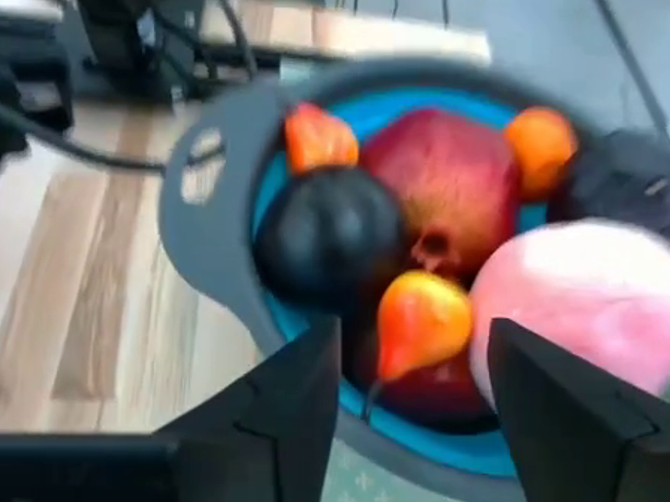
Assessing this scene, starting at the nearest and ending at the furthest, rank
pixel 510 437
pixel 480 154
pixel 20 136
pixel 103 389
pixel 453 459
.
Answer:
pixel 510 437 → pixel 453 459 → pixel 480 154 → pixel 20 136 → pixel 103 389

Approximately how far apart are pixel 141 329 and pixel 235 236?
23.7 centimetres

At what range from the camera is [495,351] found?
0.323 feet

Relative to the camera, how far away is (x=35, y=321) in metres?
0.356

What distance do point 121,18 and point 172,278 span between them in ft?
0.713

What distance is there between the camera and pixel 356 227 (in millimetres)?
156

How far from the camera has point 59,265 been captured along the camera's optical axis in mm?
380

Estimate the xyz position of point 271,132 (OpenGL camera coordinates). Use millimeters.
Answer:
(-24, 45, -187)

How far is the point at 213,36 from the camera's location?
0.499 metres

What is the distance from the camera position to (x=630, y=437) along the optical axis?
5.5cm

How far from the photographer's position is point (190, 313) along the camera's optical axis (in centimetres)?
37.5

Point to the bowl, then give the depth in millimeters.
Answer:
[214,208], 166 millimeters

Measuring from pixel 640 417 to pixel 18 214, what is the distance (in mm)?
444

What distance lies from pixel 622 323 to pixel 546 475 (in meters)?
0.068

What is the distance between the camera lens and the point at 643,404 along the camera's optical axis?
6.3cm

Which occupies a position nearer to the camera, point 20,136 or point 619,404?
point 619,404

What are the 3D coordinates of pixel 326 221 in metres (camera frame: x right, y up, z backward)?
(-0.002, 0.009, -0.156)

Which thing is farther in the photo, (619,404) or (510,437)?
(510,437)
